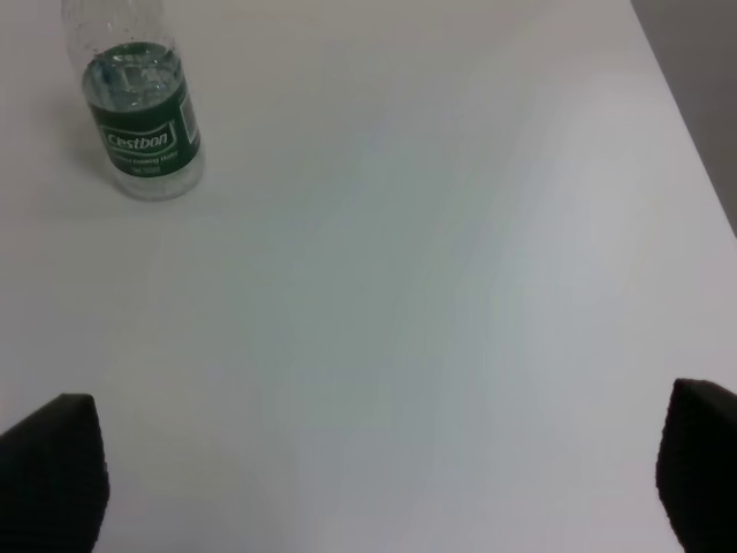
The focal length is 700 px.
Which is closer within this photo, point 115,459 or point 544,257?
point 115,459

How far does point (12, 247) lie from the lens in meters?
0.403

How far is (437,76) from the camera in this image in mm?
544

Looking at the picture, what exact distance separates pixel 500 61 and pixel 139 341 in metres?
0.359

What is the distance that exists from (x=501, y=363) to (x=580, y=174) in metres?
0.173

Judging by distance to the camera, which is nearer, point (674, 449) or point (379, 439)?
point (674, 449)

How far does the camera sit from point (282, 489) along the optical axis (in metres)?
0.337

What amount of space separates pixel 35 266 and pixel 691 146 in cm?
45.8

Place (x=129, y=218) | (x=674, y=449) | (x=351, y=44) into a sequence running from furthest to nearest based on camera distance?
(x=351, y=44), (x=129, y=218), (x=674, y=449)

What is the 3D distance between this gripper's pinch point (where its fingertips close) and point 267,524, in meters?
0.229

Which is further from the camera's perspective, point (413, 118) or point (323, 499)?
point (413, 118)

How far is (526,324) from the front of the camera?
412 mm

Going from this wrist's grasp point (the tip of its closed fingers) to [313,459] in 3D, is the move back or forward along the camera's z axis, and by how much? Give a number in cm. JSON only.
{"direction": "forward", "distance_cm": 22.8}

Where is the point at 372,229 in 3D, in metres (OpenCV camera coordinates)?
(0.001, -0.030, 0.444)

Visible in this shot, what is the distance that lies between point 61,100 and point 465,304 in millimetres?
305

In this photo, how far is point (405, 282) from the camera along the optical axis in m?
0.421

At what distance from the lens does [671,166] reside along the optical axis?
1.673ft

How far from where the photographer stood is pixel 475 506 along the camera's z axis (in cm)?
34.3

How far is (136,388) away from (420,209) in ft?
0.682

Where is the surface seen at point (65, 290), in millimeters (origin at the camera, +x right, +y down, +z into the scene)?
(-168, 8, 390)

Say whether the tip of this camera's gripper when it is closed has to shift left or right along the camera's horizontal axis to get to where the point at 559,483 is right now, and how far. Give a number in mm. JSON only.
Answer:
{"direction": "right", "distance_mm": 92}

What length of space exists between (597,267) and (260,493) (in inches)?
9.78

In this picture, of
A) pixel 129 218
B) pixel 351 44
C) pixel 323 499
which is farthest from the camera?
pixel 351 44

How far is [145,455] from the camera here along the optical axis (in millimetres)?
339

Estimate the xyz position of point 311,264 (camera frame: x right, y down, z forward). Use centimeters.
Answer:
(-3.6, -0.8, 42.1)

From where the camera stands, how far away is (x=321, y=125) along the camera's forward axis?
49.6cm

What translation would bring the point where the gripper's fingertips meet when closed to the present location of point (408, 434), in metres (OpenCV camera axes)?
(0.017, 0.051, 0.241)
